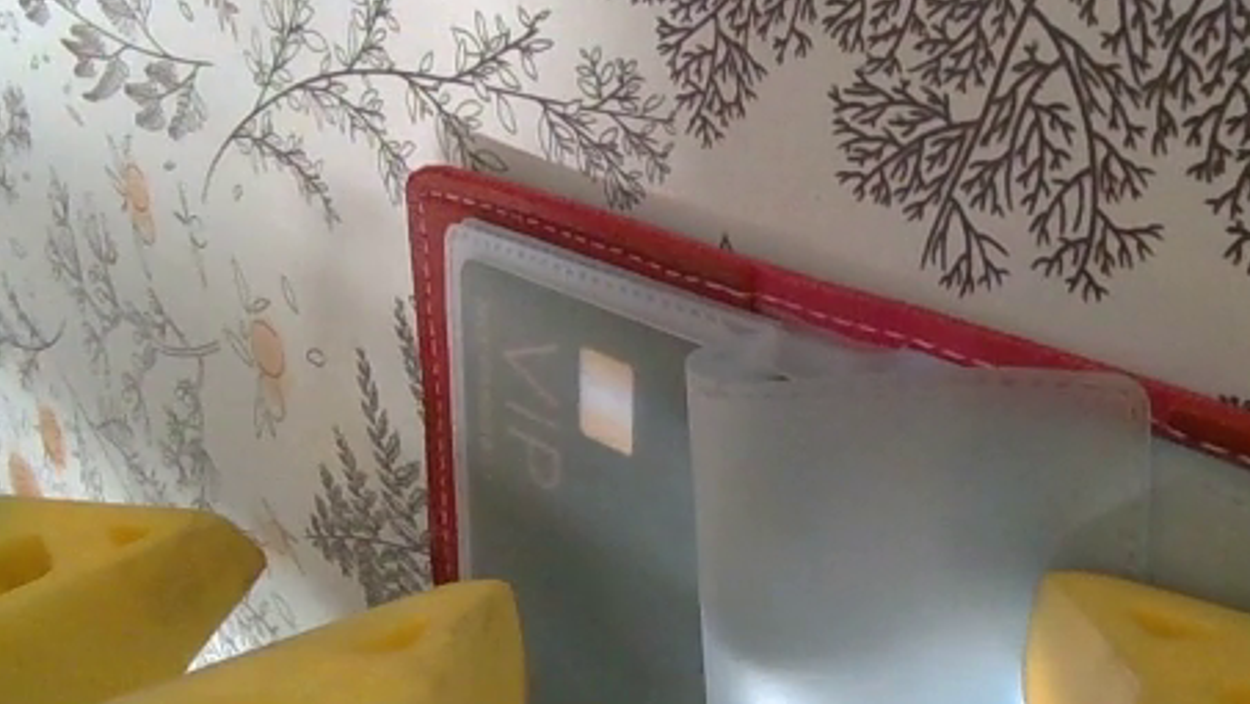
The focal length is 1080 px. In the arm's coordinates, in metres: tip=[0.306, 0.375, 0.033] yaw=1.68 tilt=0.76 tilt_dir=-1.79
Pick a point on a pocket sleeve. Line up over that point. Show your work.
Pocket sleeve: pixel (914, 578)
Spot straight below the gripper: (802, 612)
Error right in the image ≈ 0.008 m
Error up in the image ≈ 0.004 m
Image right, in the arm's axes = (cos(yaw), sin(yaw)) = (cos(1.68), sin(1.68)) = (-0.109, 0.994)
Image up, in the arm's axes = (-sin(yaw), cos(yaw)) = (-0.994, -0.109)
Move = error right * image right + error up * image up = 0.008 * (-0.109, 0.994) + 0.004 * (-0.994, -0.109) = (-0.005, 0.008) m
Goal = tip + move = (0.306, 0.375) + (-0.005, 0.008) = (0.301, 0.383) m
Length of the move = sqrt((-0.005)^2 + 0.008^2) = 0.009 m
Lined up before moving (within 0.02 m)? 0.009 < 0.02, so yes
